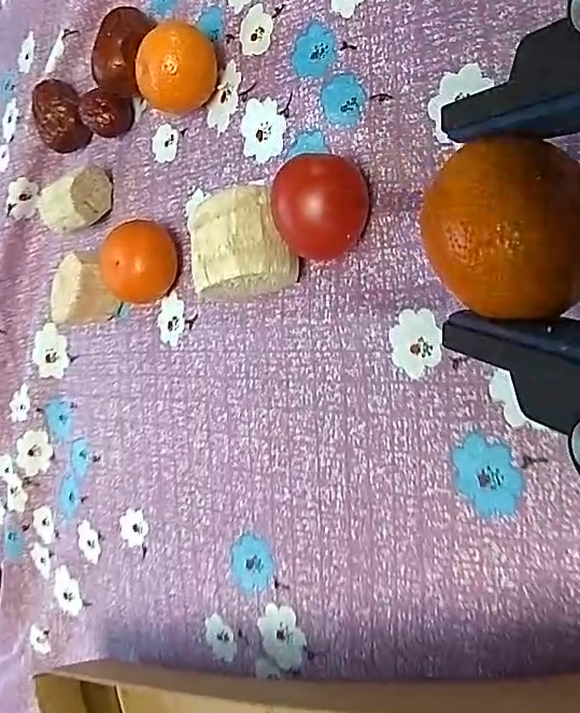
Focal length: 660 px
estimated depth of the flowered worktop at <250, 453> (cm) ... 24.0
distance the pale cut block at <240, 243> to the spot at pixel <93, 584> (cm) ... 20.7
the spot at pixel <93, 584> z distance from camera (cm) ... 31.5
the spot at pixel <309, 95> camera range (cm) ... 21.6
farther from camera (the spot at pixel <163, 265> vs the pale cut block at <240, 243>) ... spot at pixel <163, 265>
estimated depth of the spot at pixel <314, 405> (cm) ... 22.0
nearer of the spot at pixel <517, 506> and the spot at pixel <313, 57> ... spot at pixel <517, 506>
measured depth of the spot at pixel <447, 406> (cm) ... 18.8
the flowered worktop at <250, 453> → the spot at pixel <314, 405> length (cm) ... 3.5
